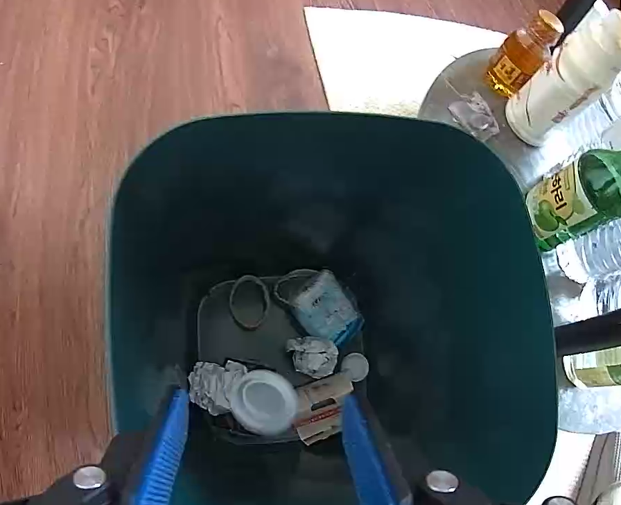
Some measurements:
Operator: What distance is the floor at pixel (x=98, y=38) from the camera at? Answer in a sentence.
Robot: The camera sees the floor at pixel (x=98, y=38) at a depth of 534 mm.
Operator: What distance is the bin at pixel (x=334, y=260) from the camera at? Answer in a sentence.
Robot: The camera sees the bin at pixel (x=334, y=260) at a depth of 442 mm.
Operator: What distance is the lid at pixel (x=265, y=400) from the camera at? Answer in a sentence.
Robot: The camera sees the lid at pixel (x=265, y=400) at a depth of 386 mm.
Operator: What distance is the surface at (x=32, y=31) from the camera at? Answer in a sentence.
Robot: The camera sees the surface at (x=32, y=31) at a depth of 522 mm.
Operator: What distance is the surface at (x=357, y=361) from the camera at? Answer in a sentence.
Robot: The camera sees the surface at (x=357, y=361) at a depth of 451 mm.
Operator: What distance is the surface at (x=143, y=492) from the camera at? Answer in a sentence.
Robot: The camera sees the surface at (x=143, y=492) at a depth of 69 mm.
